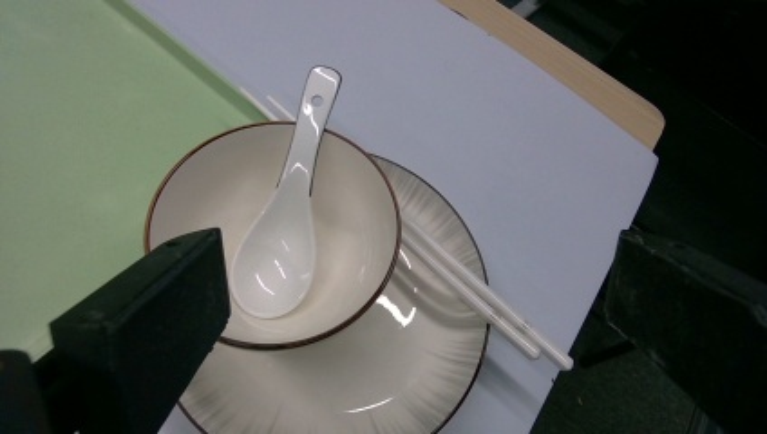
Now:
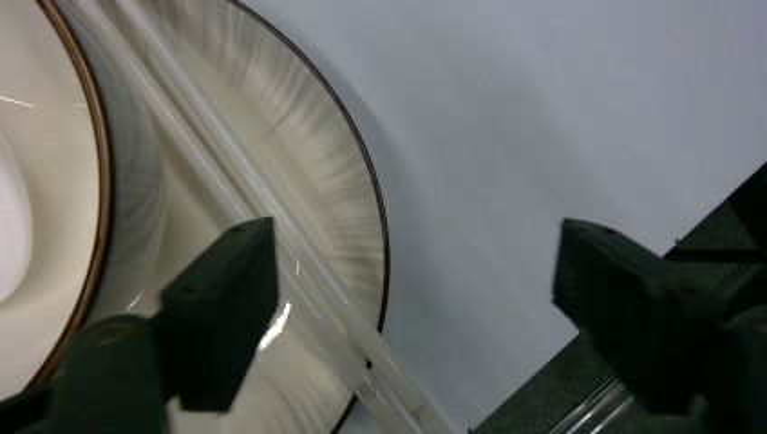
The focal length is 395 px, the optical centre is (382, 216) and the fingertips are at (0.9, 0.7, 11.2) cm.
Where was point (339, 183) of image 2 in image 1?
[445, 228]
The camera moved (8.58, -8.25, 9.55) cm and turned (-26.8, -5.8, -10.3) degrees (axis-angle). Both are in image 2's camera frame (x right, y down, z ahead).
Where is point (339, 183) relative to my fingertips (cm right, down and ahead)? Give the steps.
Match in image 1: (445, 228)
Lens distortion: small
Corrected for the turn = (445, 228) rotated by (26.8, 5.8, 10.3) degrees = (510, 47)
Disparity in x = 510 - 339 = 171 px
Pixels from centre = 510 - 382 = 128 px
Depth = (focal length × move right - pixels from centre × move ahead) / disparity = (395 × 8.58 - 128 × 9.55) / 171 = (3389.1 - 1222.4) / 171 = 2166.7 / 171 = 12.7 cm
Right of the camera = (x - centre x) × depth / focal length = (339 - 382) × 12.7 / 395 = -1.4 cm
Down from the camera = (y - centre y) × depth / focal length = (183 - 216) × 12.7 / 395 = -1.1 cm
From the fingertips = (right, down, depth) - fingertips = (-1.4, -1.1, 12.7) - (0.9, 0.7, 11.2) = (-2.3, -1.8, 1.5) cm
Is that point where the fingertips would close? no
